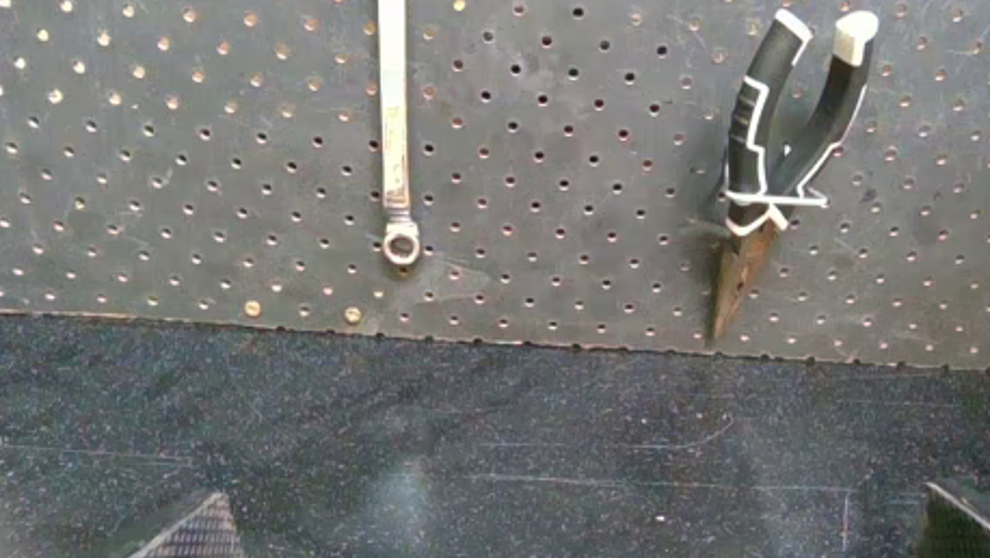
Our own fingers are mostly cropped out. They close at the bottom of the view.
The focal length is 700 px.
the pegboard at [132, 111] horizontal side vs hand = left
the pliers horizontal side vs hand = right
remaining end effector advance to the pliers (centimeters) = 23.9
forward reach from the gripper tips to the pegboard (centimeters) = 24.2
